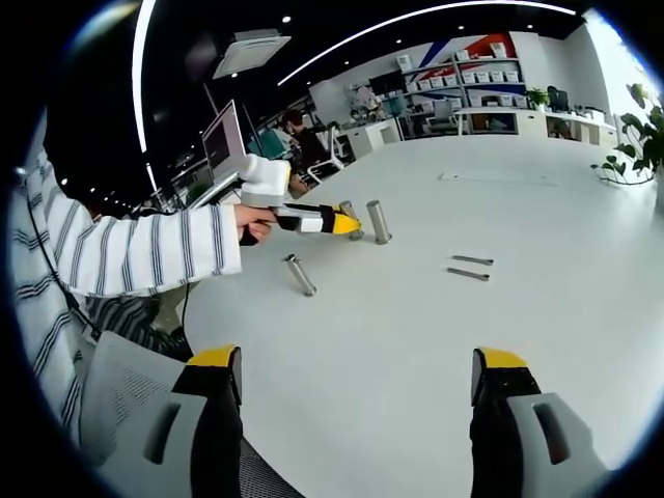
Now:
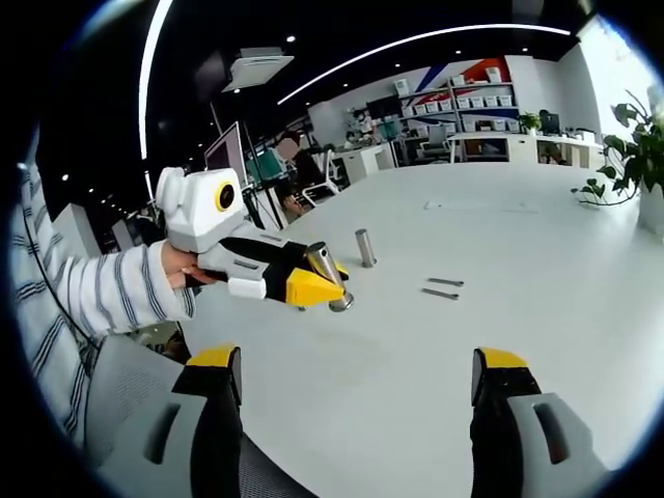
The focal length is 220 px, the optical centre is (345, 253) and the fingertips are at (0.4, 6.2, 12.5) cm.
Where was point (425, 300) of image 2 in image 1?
[451, 280]
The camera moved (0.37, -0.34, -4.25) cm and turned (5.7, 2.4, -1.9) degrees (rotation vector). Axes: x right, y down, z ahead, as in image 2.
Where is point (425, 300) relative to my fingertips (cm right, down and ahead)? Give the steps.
In image 1: (451, 280)
Lens distortion: too large to triangulate
Depth by eye ≈ 27.1 cm
Right of the camera ≈ 10.5 cm
Down from the camera ≈ 6.0 cm
Offset = (right, down, depth) - fingertips = (10.5, 6.0, 27.1) - (0.4, 6.2, 12.5) = (10.1, -0.2, 14.6) cm
Between the fingers? no
